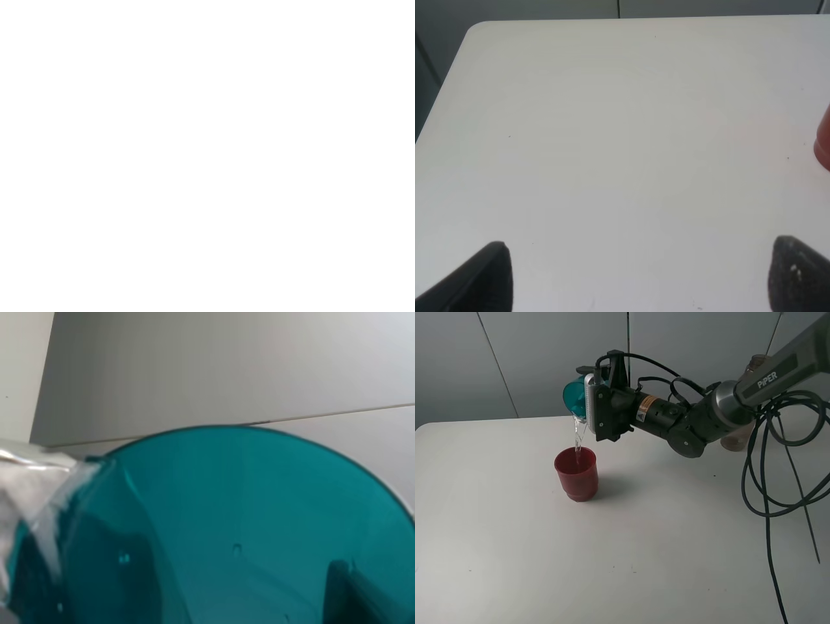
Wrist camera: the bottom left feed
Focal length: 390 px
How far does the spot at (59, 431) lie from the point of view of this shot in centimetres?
51.4

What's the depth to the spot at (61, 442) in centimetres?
51.0

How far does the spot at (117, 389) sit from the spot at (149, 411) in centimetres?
5.8

